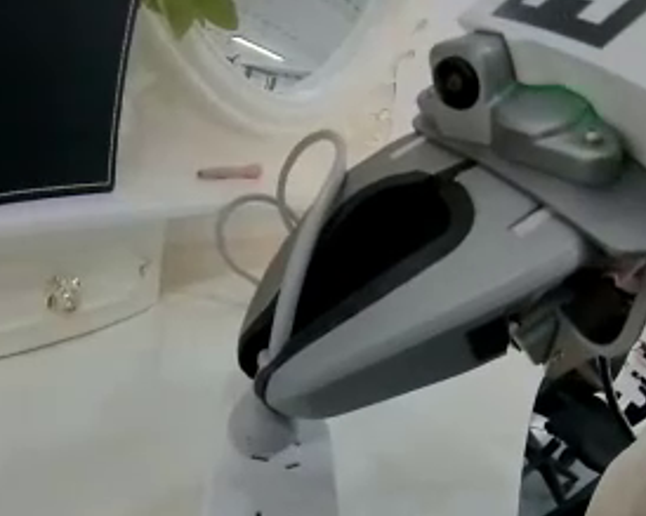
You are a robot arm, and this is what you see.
Operator: How far away from the viewer does the plug at pixel (x=258, y=427) sit?
Robot: 115 mm
Operator: Pixel (x=394, y=356) — depth?
Robot: 97 mm
Operator: For this image, determine the depth of pixel (x=97, y=234).
Robot: 192 mm
